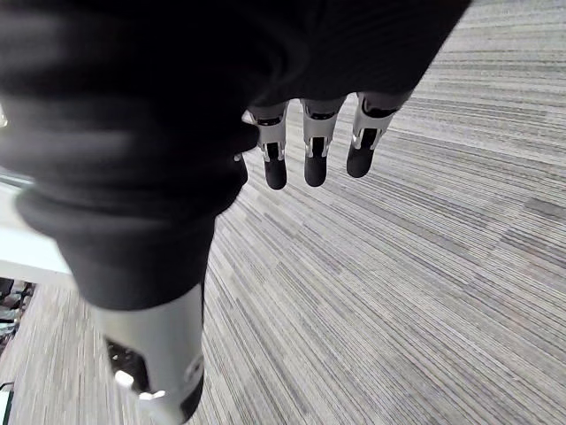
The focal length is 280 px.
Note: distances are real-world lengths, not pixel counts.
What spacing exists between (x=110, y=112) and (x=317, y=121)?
0.396 feet

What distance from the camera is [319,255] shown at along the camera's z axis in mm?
681

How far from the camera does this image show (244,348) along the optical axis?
0.717m

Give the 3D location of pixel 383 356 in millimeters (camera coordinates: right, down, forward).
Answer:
(200, 229, 492)

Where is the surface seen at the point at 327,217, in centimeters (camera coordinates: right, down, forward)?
(14.8, -2.2, 71.0)

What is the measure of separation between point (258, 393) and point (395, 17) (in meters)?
0.714

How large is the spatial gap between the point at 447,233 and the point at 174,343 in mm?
551

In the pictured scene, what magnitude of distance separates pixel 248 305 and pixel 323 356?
271 millimetres

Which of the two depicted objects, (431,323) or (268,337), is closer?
(431,323)

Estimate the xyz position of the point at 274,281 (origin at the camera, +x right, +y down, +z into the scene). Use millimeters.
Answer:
(13, 148, 747)

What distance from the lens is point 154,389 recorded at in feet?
0.237

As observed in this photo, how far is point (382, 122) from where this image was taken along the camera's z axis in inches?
5.32

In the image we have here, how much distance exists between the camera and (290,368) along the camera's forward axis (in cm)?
60.6

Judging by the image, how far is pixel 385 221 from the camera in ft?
1.946

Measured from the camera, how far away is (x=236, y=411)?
2.140 feet

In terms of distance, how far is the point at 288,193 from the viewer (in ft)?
2.768

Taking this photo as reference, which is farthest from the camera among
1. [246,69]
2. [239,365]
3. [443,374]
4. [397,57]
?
[239,365]

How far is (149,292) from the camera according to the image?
6.2 cm

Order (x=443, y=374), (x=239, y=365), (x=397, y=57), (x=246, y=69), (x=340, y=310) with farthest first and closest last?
(x=239, y=365)
(x=340, y=310)
(x=443, y=374)
(x=397, y=57)
(x=246, y=69)

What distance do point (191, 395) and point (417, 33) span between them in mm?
114

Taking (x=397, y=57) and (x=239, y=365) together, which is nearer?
(x=397, y=57)

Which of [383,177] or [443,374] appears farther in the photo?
[383,177]

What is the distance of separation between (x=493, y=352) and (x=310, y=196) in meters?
0.509
